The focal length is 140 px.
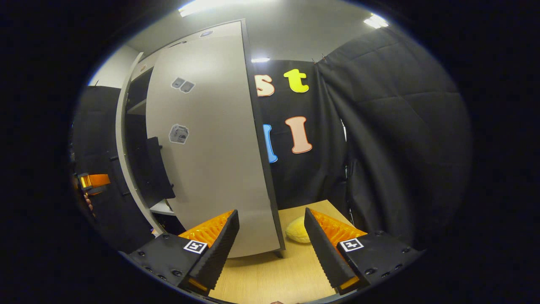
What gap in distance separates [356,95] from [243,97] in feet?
2.685

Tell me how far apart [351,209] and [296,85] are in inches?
49.34

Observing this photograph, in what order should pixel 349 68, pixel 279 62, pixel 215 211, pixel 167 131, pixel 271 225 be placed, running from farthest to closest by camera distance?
pixel 279 62, pixel 349 68, pixel 271 225, pixel 215 211, pixel 167 131

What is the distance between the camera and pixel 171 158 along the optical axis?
23.3cm

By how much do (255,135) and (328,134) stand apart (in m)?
0.925

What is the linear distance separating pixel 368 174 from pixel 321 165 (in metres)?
0.421

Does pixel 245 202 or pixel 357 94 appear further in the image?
pixel 357 94

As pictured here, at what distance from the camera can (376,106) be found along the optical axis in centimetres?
53.9

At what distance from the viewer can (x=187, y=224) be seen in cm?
26.0

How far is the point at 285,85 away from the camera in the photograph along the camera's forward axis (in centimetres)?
98.9

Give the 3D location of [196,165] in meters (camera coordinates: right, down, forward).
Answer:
(-0.156, 0.026, 0.252)

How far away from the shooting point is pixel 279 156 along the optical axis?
3.183ft

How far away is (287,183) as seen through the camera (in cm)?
99.7

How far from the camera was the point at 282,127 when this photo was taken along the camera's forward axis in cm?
98.1

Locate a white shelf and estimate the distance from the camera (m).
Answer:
[162,207], 0.354 m

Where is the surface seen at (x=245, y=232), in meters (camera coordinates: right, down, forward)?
(-0.068, 0.243, 0.308)

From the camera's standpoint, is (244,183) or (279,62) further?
(279,62)

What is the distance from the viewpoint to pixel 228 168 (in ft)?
0.895

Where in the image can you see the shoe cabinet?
(185, 42)

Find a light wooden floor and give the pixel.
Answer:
(274,274)
